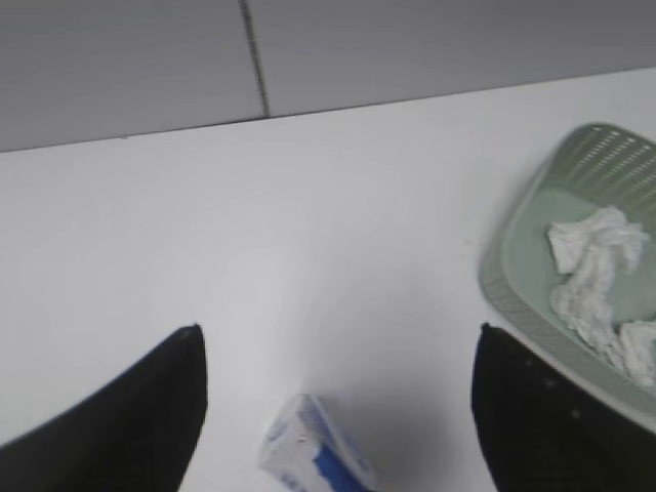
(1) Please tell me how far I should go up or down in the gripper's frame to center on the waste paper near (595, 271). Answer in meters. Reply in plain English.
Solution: The up/down offset of the waste paper near (595, 271) from the tool axis, in the end effector's frame, is 0.103 m down.
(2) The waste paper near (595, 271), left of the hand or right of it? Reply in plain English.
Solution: Measured against the claw, the waste paper near (595, 271) lies right.
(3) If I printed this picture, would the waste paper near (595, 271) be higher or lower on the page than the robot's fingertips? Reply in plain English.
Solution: The waste paper near (595, 271) is higher in the picture.
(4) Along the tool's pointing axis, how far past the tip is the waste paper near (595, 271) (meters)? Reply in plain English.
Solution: Depth-wise, along the approach, the waste paper near (595, 271) lies in front of the fingers by 0.277 m.
